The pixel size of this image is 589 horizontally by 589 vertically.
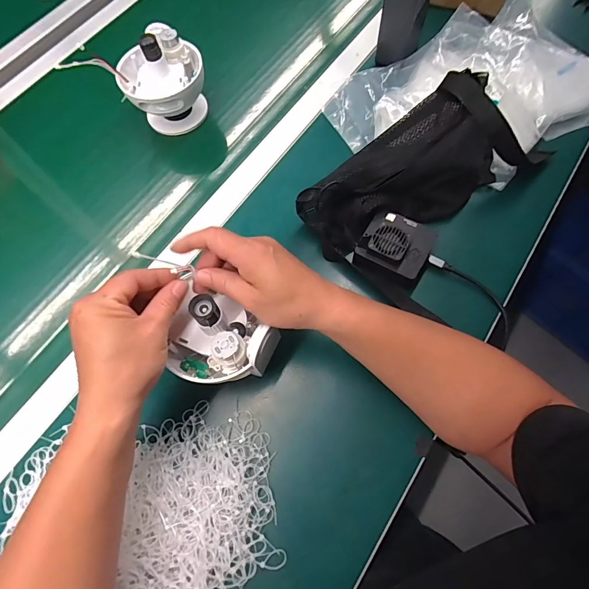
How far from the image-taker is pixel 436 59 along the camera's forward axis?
1.647 feet

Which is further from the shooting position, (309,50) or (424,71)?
(309,50)

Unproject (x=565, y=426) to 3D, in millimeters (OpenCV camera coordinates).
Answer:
(216, 105, 291)

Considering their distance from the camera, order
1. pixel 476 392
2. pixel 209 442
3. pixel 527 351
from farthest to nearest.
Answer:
pixel 527 351 → pixel 209 442 → pixel 476 392

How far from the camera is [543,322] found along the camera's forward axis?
41.96 inches

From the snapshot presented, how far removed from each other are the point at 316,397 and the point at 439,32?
539mm

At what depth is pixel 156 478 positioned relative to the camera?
0.349m

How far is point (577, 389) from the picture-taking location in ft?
3.778

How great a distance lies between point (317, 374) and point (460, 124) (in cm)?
31.6

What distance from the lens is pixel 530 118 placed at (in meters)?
0.472

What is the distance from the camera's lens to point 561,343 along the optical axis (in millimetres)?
1069

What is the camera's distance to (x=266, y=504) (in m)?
0.357

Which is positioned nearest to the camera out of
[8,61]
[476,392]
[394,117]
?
[476,392]

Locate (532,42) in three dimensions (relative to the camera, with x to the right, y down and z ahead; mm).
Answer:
(328, -347, 504)

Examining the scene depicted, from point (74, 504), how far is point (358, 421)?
258 millimetres

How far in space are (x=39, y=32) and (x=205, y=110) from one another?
1.206ft

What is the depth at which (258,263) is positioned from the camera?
0.985 ft

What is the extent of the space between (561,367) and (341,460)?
107.6 cm

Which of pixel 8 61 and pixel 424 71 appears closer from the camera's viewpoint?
pixel 424 71

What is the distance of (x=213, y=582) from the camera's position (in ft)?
1.086

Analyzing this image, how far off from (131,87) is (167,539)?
53.2 centimetres

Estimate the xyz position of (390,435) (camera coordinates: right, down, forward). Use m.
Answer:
(0.099, 0.145, 0.378)
